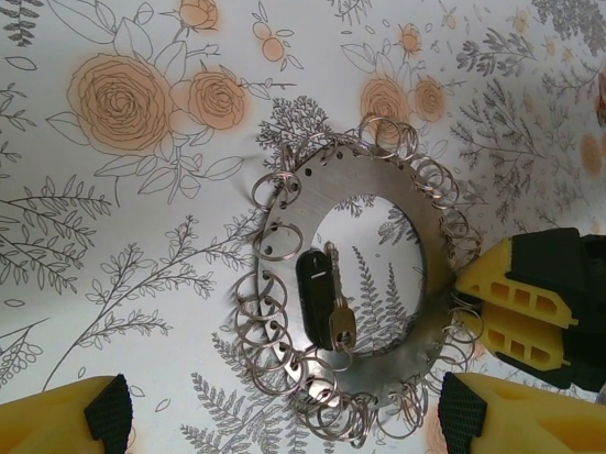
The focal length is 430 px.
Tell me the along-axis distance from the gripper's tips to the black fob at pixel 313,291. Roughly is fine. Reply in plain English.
The black fob at pixel 313,291 lies ahead of the gripper tips, along the gripper axis, by 10 centimetres.
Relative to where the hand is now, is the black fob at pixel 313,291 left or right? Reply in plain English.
For alignment with the black fob at pixel 313,291, the direction of travel is right.
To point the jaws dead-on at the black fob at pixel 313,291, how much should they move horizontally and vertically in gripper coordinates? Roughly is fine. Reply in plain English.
The alignment correction needed for the black fob at pixel 313,291 in the tool frame is 1 centimetre to the right and 4 centimetres down.
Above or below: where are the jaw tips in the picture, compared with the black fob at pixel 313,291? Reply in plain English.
The jaw tips appear below the black fob at pixel 313,291 in the picture.
